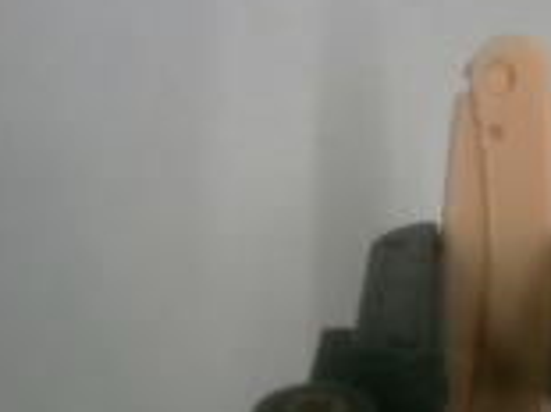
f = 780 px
- The white table at (x=119, y=76) — depth (mm)?
- 167 millimetres
- How far does the spot at (x=161, y=97) sit from the white table at (x=119, y=76) (mm)?
- 10 millimetres
- Please tell me the depth of the spot at (x=357, y=179) as seen from the camera. Answer in mm.
- 160 millimetres
- If you measured straight from the spot at (x=357, y=179) to the spot at (x=527, y=399) with a ruler, what would you get (mm)?
- 82 millimetres
- i need the depth for the spot at (x=51, y=147)
Answer in mm.
- 166 millimetres
